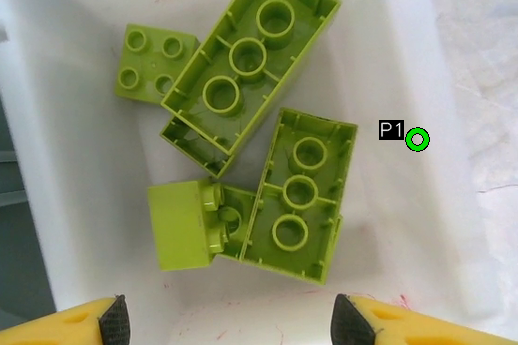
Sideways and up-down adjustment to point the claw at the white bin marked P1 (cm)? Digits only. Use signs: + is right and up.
[4.9, 3.9]
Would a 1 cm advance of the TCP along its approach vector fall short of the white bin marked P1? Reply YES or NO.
YES
